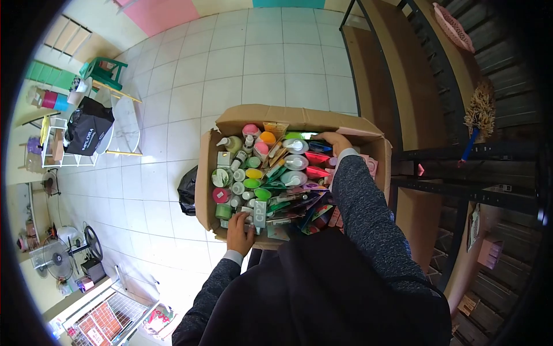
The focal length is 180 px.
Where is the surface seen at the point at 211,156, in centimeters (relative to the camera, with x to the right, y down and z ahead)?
(-20.0, -6.9, 50.8)

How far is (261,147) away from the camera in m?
0.527

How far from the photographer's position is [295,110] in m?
0.579

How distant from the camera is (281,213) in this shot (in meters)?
0.553

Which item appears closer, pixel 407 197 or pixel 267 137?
pixel 267 137

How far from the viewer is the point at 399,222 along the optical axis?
0.718m

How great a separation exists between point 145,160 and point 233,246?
121.9cm

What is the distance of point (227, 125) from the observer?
0.514 m

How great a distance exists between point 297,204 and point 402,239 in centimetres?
33.8

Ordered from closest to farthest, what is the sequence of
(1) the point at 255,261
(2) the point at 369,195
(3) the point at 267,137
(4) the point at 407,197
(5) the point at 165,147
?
(2) the point at 369,195, (3) the point at 267,137, (4) the point at 407,197, (1) the point at 255,261, (5) the point at 165,147

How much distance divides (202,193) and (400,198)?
0.846 m

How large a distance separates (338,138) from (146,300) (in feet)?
7.574

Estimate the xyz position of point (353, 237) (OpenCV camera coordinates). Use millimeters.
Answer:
(129, 100, 270)

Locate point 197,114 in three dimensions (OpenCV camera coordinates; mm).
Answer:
(-578, -461, 1118)

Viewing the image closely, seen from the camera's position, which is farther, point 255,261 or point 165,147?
point 165,147

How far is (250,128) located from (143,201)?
1245 millimetres

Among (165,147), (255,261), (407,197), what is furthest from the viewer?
(165,147)

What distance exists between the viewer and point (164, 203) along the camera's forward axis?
1.166 metres

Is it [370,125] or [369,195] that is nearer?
[369,195]

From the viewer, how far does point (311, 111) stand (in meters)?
0.581

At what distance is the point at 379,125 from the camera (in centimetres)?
111.3

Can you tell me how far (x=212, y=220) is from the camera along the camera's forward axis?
531 mm

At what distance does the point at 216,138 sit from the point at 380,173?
54.5cm
